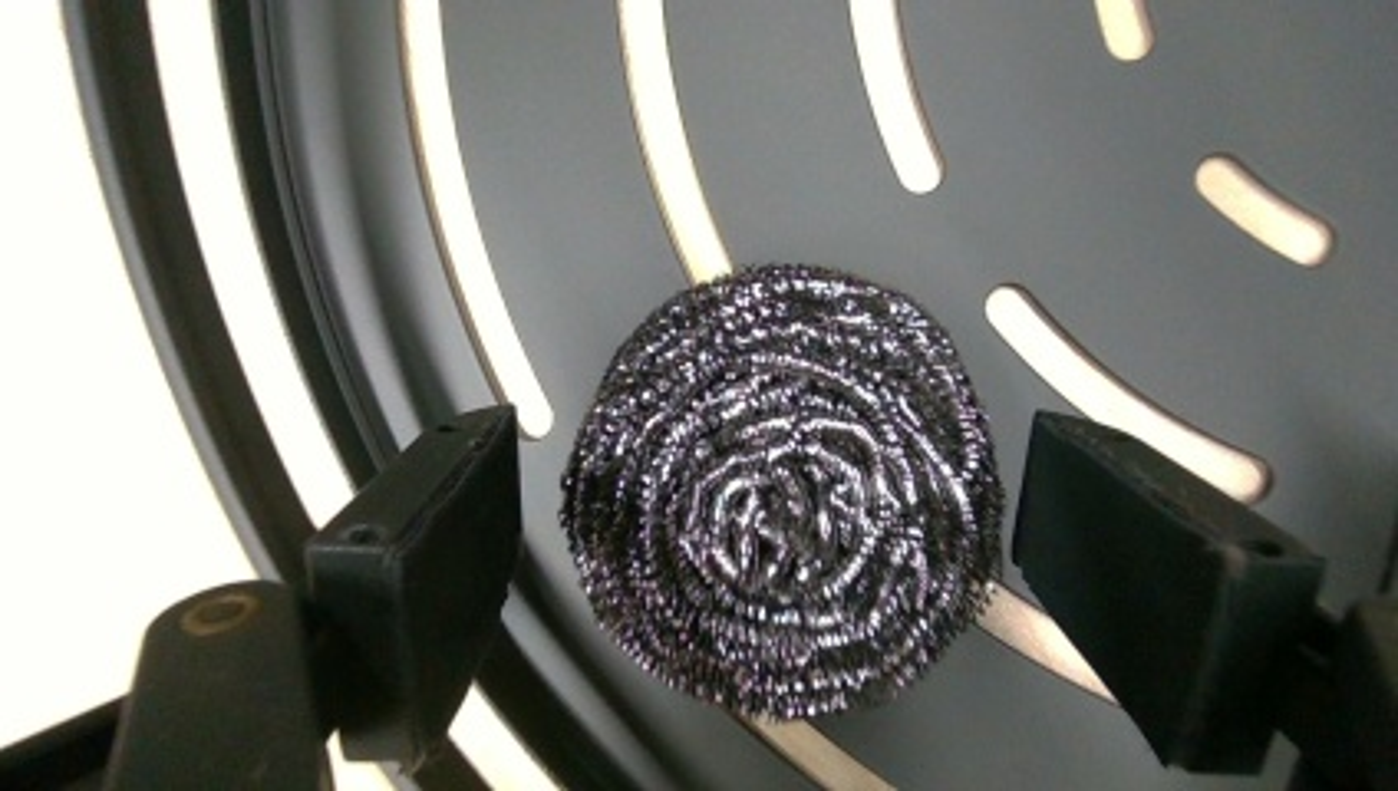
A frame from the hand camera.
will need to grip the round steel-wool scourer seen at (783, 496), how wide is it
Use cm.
5.8

